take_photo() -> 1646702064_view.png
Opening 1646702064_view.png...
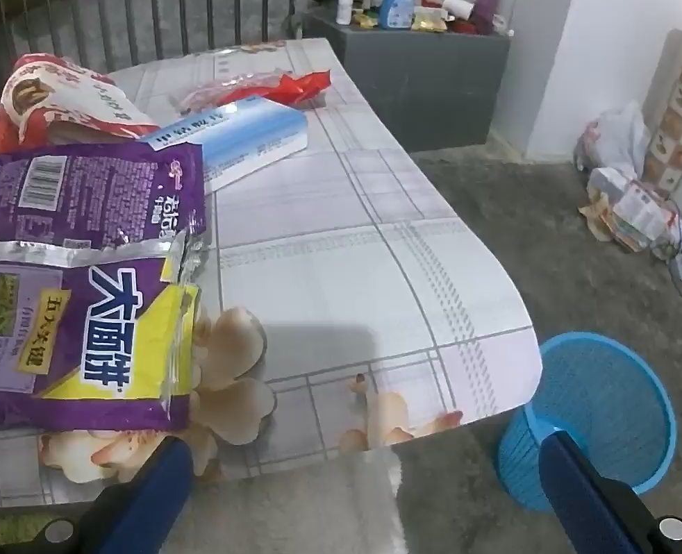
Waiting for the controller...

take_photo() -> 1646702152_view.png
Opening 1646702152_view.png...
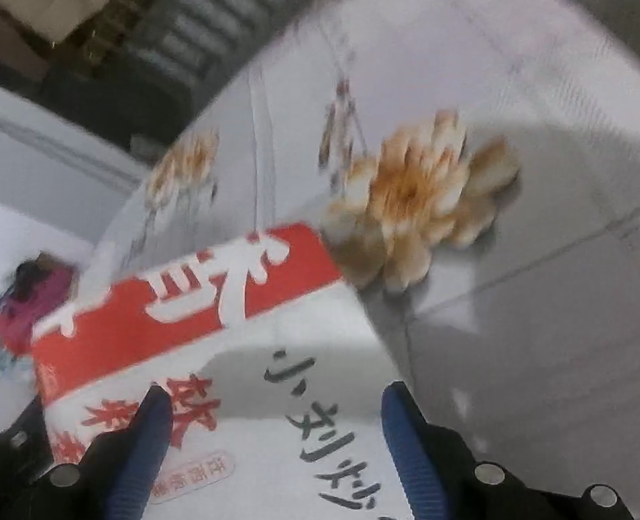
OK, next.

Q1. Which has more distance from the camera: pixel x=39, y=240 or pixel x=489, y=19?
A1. Pixel x=39, y=240

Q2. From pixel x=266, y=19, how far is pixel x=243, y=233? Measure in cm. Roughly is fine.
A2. About 217 cm

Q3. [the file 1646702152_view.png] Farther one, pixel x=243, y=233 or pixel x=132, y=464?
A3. Pixel x=243, y=233

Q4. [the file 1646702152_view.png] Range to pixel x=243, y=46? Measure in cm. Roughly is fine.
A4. About 205 cm

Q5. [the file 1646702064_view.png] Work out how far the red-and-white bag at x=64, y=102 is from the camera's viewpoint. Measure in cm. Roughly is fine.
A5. About 27 cm

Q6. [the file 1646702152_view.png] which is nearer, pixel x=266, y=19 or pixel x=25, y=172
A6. Pixel x=25, y=172

